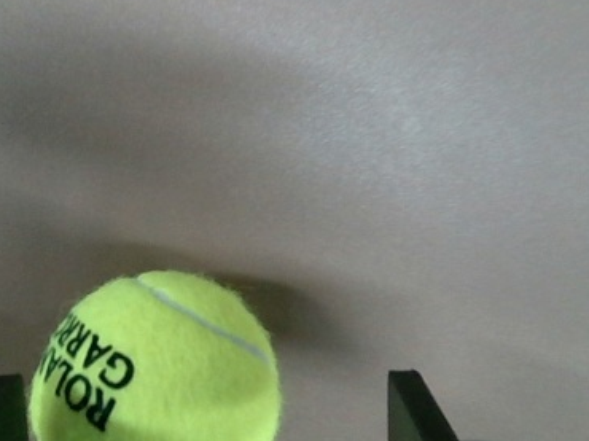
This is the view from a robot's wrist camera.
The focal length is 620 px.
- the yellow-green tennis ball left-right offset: left 1 cm
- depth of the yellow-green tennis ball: 14 cm
